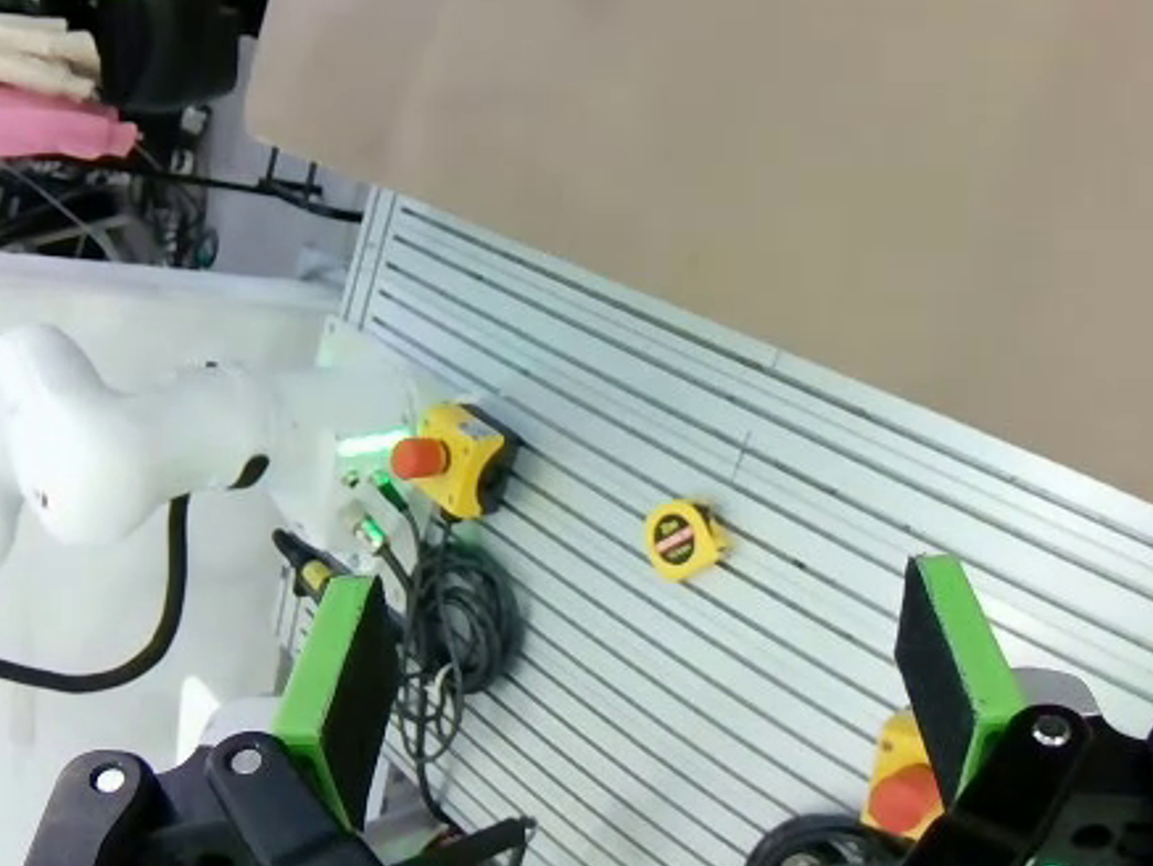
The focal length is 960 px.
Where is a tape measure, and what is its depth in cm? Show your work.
Position in the image: (679, 539)
Edges: (666, 502), (700, 571)
Apparent span = sqrt((700 - 666)^2 + (571 - 502)^2) = 77 px
Actual span: about 5.8 cm
Distance from the camera = focal length * actual span / apparent span = 960 * 5.8 / 77 = 72.3 cm
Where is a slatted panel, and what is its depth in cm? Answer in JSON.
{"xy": [840, 455], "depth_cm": 65.6}
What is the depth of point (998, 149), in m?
0.46
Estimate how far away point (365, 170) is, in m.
0.78
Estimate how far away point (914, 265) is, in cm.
48.6
